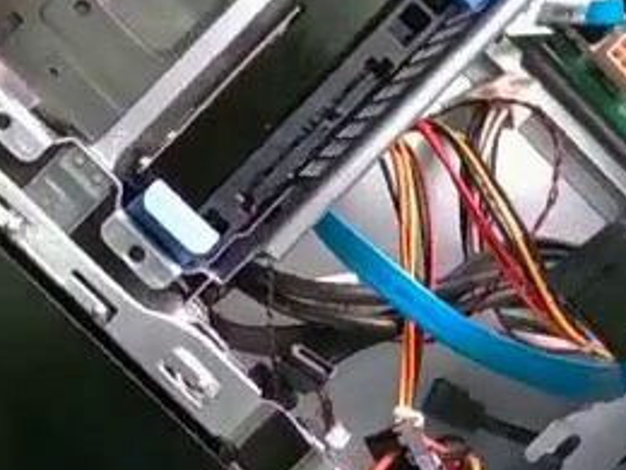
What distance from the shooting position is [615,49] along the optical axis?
33.6 cm

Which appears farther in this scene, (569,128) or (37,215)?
(569,128)

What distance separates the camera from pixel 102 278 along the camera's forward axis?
17.1 centimetres

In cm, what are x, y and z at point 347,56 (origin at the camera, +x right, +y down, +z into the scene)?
(0.6, -3.5, 19.0)

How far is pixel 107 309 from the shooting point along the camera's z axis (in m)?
0.17

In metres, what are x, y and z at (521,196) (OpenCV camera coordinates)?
(0.072, -0.014, 0.354)

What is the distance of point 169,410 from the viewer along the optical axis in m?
0.17

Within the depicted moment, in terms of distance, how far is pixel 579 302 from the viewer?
144mm

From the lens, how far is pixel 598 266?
14.5 centimetres

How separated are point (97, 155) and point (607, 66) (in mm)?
213

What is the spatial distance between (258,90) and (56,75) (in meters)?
0.16

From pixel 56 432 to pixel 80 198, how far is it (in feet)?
0.15

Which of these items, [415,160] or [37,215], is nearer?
[37,215]

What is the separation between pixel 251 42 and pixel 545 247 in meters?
0.16

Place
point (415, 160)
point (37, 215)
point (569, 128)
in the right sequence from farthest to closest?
point (569, 128) > point (415, 160) > point (37, 215)

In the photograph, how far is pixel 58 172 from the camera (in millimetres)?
183

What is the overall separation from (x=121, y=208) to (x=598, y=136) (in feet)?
0.73

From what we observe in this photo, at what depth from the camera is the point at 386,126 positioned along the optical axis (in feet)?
0.65

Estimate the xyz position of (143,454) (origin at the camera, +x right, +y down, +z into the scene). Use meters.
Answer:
(-0.030, 0.039, 0.169)

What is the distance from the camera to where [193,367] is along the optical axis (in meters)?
0.17

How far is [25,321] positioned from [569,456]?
7.86 inches

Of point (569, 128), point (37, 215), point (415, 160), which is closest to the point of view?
point (37, 215)
